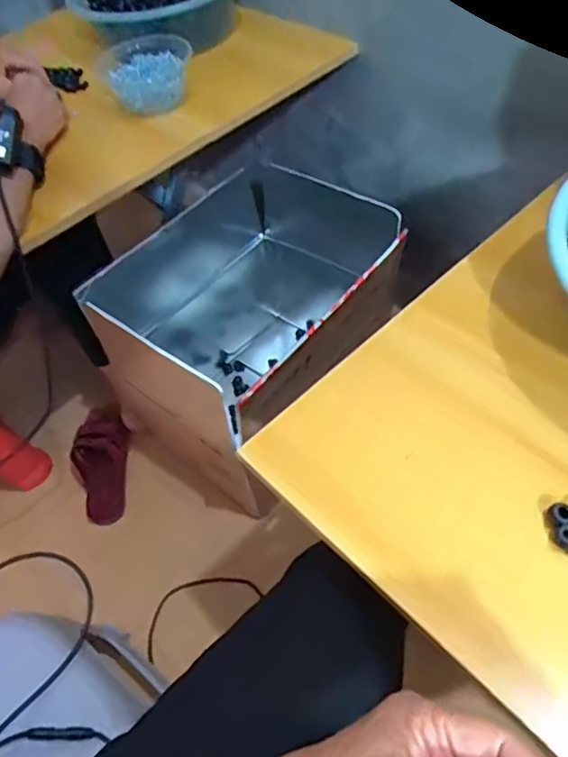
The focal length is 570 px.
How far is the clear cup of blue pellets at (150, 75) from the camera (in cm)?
84.1
